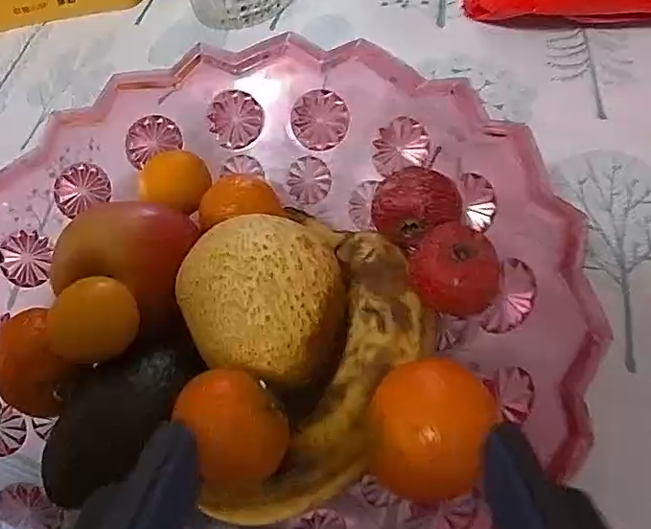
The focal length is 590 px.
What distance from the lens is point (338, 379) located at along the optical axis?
21.3 cm

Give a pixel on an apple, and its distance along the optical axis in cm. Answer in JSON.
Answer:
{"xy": [121, 243], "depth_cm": 22.0}

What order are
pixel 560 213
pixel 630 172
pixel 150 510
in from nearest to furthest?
1. pixel 150 510
2. pixel 560 213
3. pixel 630 172

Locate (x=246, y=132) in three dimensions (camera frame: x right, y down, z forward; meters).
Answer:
(-0.039, -0.066, 0.286)

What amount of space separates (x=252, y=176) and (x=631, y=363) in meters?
0.191

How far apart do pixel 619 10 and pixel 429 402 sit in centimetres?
31.0

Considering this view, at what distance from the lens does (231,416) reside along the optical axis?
0.580 ft

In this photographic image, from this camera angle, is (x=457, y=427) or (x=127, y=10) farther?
(x=127, y=10)

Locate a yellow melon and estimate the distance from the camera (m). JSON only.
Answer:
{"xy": [261, 295], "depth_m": 0.195}

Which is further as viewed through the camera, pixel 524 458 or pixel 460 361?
pixel 460 361

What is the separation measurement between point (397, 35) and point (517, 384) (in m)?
0.264

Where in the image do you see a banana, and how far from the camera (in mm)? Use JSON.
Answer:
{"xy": [364, 347], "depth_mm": 214}

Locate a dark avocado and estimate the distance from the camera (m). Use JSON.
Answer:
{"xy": [107, 415], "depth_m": 0.194}

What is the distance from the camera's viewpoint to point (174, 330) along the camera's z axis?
226 millimetres

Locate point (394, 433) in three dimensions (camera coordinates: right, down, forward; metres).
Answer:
(0.020, 0.049, 0.163)

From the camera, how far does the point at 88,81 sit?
1.295ft

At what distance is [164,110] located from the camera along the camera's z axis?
0.927ft

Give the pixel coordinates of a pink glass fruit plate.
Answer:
[539,215]

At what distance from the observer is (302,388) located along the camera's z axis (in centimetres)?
21.3

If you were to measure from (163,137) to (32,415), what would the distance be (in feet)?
0.491

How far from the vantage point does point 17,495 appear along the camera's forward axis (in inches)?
7.73

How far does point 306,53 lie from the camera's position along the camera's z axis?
268mm
